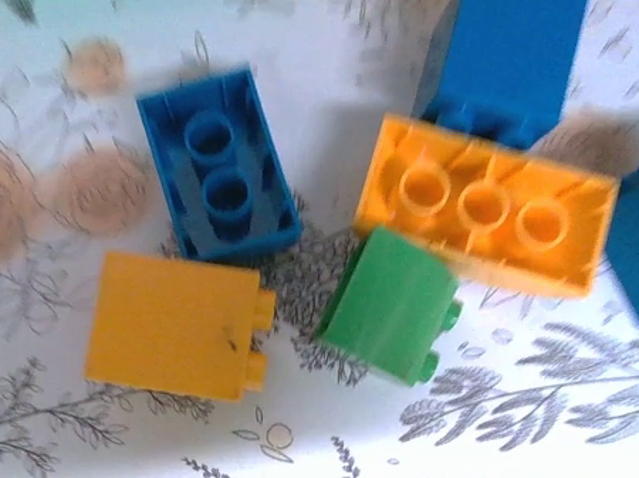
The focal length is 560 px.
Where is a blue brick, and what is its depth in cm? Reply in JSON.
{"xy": [227, 195], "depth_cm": 15.1}
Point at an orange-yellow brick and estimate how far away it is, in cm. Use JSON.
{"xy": [519, 221], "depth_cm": 14.4}
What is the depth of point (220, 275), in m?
0.13
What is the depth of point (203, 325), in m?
0.13
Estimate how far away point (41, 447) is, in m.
0.16
